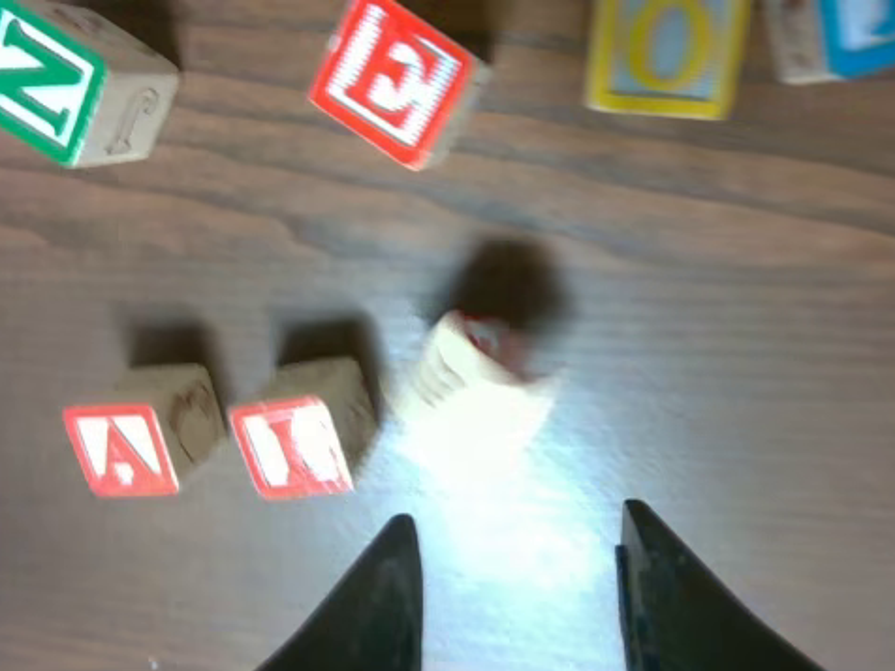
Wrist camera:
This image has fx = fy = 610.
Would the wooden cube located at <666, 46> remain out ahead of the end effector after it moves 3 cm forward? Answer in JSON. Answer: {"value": true}
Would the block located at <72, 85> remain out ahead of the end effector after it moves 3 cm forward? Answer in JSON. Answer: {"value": true}
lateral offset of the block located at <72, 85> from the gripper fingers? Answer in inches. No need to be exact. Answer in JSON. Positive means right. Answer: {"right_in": -4}
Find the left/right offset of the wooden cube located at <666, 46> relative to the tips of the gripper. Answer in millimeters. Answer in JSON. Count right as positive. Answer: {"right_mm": 35}
